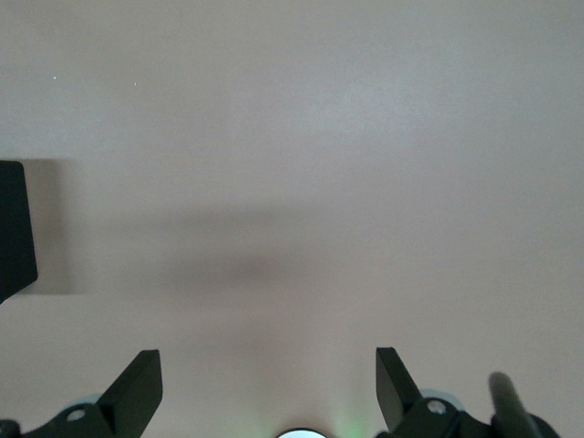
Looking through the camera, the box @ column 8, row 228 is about 594 mm away.
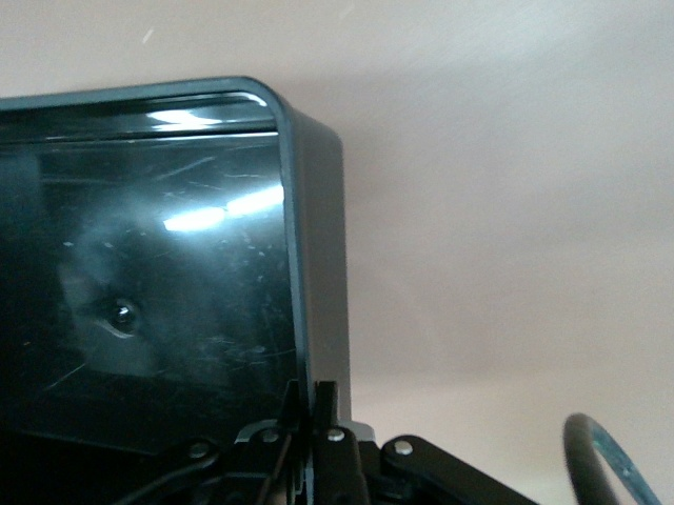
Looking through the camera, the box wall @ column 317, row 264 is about 133 mm away.
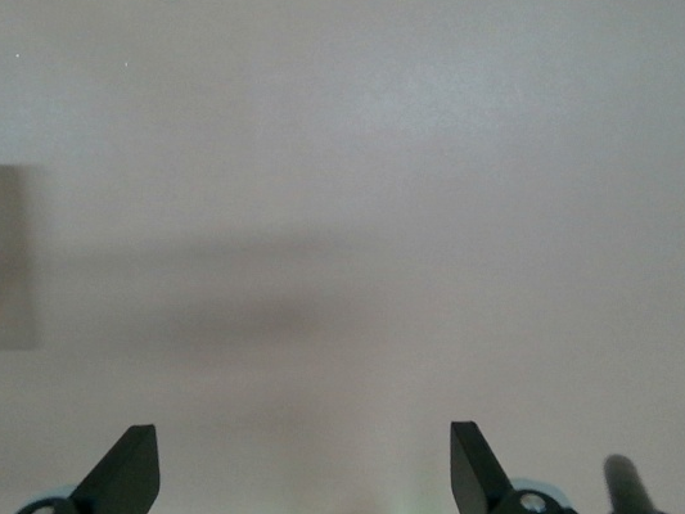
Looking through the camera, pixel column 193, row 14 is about 597 mm away.
